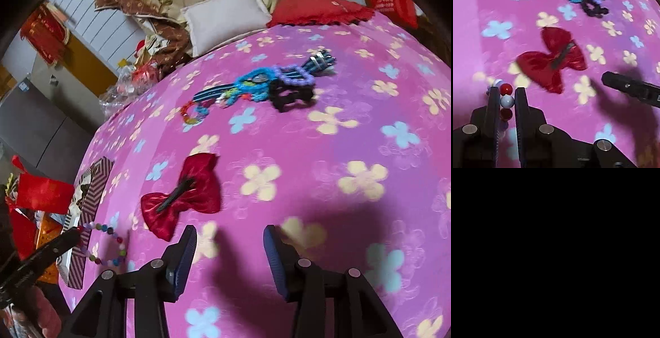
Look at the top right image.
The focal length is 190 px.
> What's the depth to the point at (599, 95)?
27.1 cm
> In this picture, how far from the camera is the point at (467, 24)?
21.7 cm
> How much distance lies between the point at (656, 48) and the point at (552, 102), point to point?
35.6 cm
